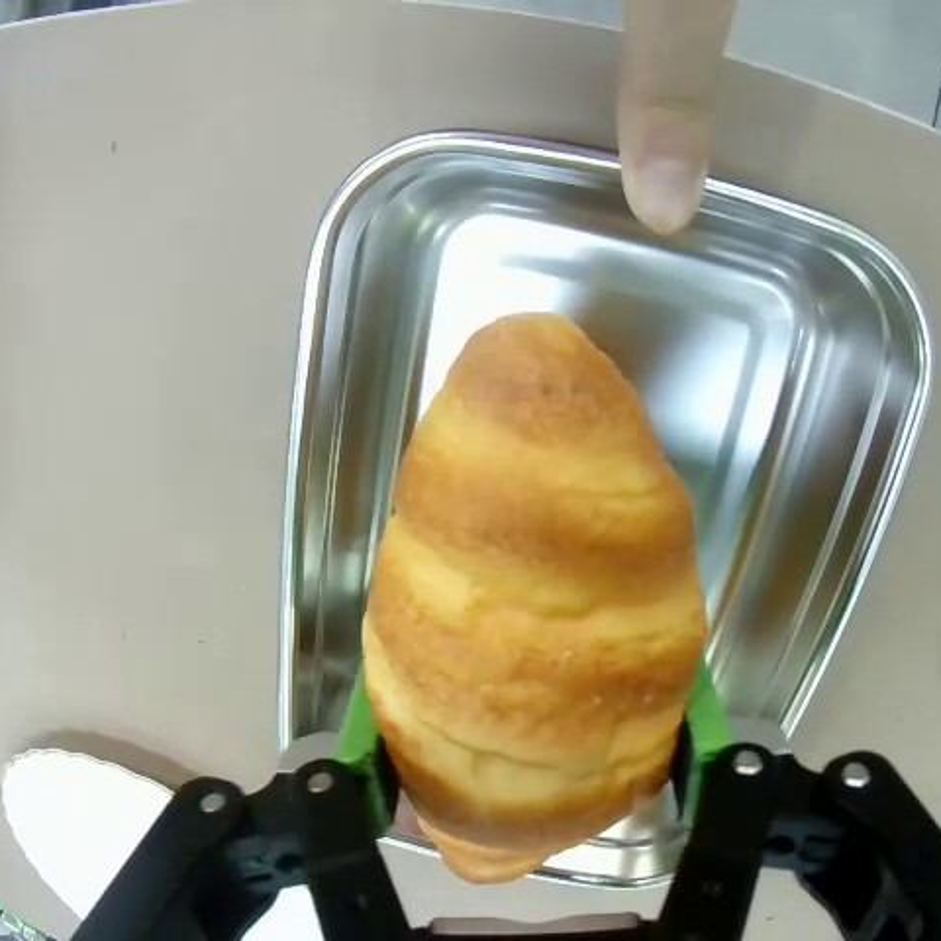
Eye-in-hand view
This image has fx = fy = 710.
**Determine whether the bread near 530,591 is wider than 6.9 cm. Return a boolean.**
false

